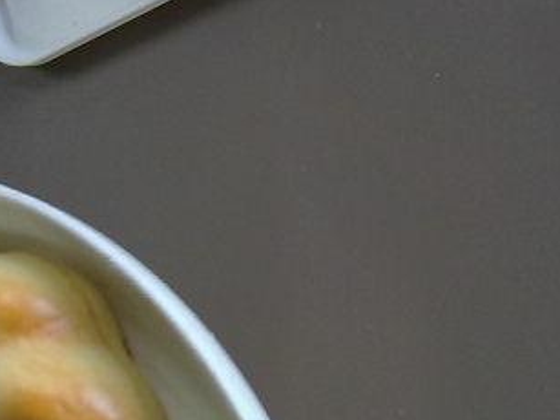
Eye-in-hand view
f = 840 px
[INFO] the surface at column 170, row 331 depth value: 18.1 cm
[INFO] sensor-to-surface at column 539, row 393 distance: 32.8 cm
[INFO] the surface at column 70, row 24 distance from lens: 42.7 cm
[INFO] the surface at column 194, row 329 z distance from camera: 18.1 cm
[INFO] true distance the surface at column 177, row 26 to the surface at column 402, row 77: 11.4 cm
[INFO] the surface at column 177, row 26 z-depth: 40.3 cm
